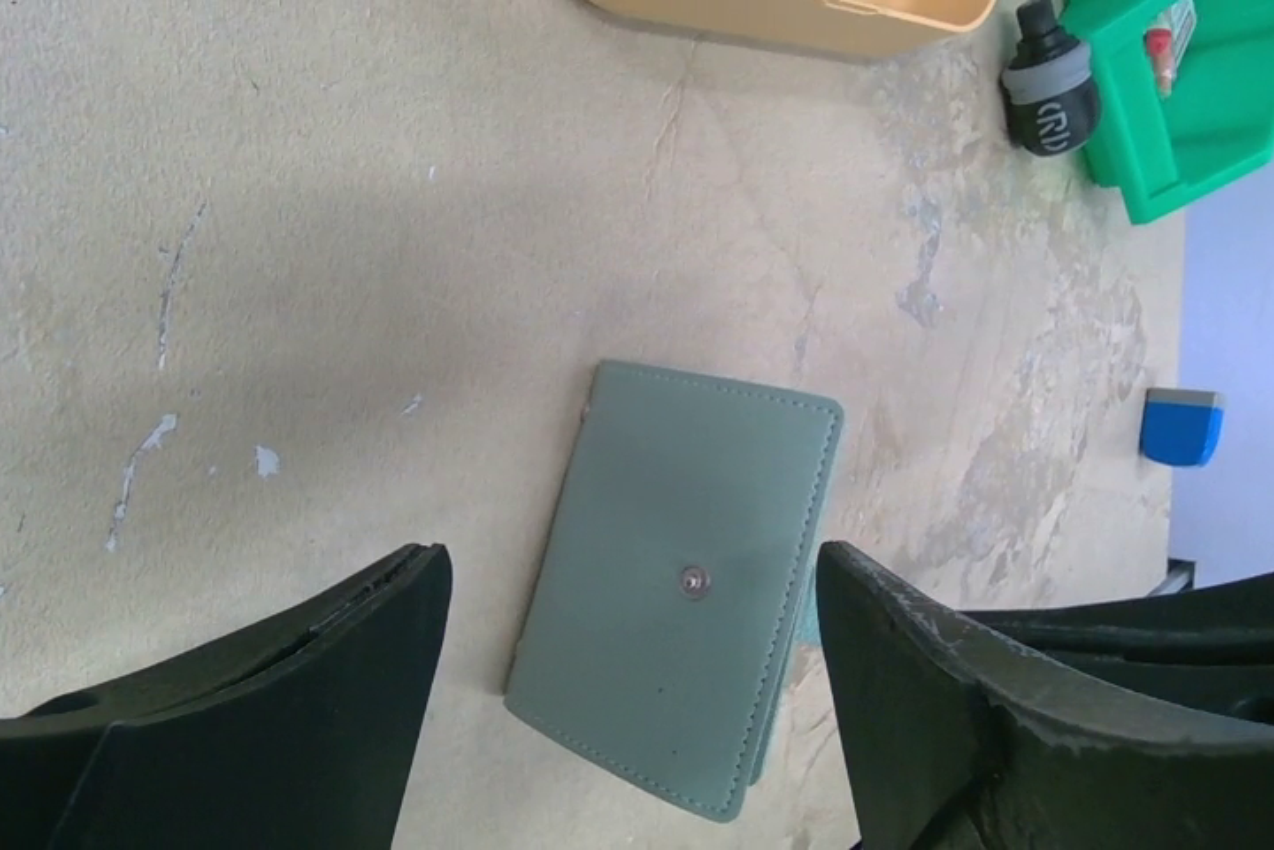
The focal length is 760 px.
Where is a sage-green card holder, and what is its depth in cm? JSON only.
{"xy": [655, 645], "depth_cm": 19.9}
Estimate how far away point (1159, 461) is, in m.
0.528
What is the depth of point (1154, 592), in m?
0.591
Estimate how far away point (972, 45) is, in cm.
34.6
